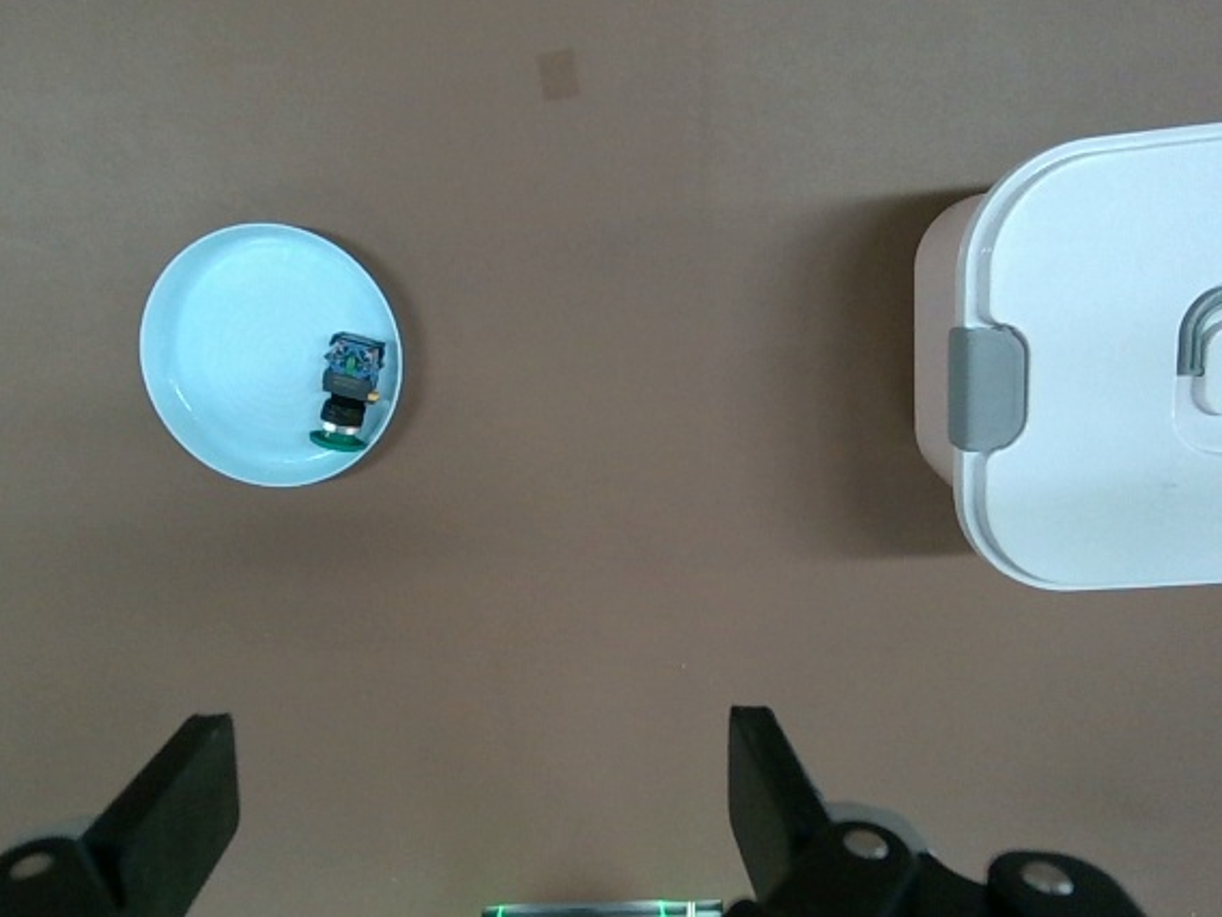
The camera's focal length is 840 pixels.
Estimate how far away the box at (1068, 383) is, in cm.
43.0
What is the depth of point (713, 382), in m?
0.582
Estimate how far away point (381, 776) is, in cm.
65.9
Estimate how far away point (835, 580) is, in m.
0.607
